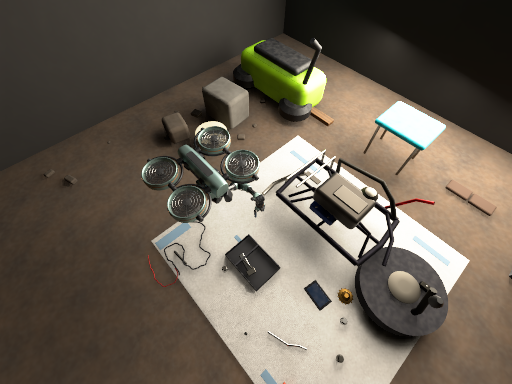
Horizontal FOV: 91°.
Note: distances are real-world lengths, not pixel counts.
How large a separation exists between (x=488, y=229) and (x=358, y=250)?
1394mm

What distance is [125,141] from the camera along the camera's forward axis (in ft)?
10.482

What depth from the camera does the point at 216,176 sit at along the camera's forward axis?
5.527 ft

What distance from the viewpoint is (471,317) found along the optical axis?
2.129 m

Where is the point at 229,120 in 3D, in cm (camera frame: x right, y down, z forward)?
(-33.2, -89.5, 314.8)

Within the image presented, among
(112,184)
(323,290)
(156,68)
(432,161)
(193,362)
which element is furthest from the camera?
(156,68)

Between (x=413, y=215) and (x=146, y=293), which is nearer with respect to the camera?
(x=146, y=293)

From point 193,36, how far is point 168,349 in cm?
373.6

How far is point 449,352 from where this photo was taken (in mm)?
1996

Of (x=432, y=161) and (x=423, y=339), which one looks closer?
(x=423, y=339)

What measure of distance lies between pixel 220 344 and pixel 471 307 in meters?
2.162

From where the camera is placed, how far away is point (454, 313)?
2.145m

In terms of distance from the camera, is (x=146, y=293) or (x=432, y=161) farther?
(x=432, y=161)

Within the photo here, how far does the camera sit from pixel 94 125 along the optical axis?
10.982 ft

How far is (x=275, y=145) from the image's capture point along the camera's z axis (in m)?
3.162

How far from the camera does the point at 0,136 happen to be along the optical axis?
2.732m

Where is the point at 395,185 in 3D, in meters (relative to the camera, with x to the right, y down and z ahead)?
(1.576, -0.073, 2.842)

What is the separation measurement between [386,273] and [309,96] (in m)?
2.201

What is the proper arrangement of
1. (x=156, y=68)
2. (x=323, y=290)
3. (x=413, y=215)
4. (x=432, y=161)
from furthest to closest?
(x=156, y=68)
(x=432, y=161)
(x=413, y=215)
(x=323, y=290)

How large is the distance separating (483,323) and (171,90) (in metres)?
4.413

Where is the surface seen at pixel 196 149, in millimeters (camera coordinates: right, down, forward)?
(-438, -313, 1851)

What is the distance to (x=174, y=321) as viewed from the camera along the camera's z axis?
2110 mm

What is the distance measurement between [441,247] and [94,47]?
4.205 meters
